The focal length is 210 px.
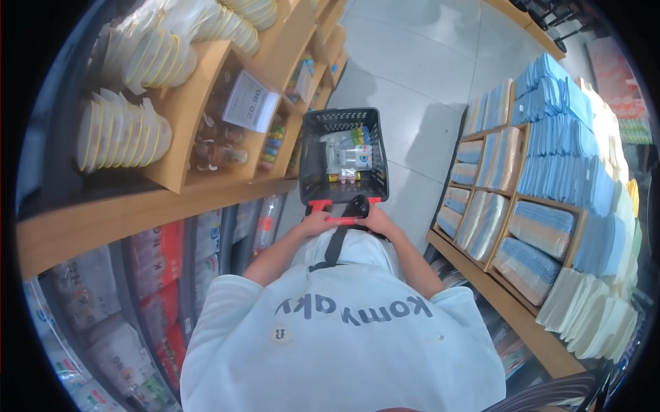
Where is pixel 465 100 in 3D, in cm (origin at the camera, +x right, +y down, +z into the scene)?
(98.6, -90.8, 127.1)

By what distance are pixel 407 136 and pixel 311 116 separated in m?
0.77

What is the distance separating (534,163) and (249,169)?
111.4 cm

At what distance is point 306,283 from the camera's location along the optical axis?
369 mm

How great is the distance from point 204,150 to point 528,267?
3.486 feet

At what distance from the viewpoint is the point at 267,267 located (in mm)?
434

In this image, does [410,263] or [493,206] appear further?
[493,206]

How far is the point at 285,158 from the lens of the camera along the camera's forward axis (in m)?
1.08

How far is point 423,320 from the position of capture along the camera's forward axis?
0.920 feet

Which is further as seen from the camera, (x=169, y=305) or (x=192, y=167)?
(x=169, y=305)

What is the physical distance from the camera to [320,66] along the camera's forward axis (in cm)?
94.0

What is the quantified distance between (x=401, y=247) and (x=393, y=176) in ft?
3.33

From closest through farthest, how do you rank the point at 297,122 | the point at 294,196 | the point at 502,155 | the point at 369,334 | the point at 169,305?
the point at 369,334
the point at 169,305
the point at 502,155
the point at 297,122
the point at 294,196

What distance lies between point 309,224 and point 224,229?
0.52 m

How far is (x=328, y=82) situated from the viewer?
1287 millimetres

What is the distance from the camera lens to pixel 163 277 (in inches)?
20.59

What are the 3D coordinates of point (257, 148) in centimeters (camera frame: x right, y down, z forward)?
(-29.8, -24.4, 69.8)

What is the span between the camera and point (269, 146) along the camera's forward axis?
100.7cm

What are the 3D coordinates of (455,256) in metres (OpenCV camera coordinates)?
(0.635, 0.223, 1.031)

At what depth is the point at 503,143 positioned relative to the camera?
768mm

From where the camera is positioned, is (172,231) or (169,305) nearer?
(172,231)

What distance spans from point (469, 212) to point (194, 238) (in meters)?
1.31

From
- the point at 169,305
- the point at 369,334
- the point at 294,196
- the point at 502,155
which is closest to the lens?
the point at 369,334
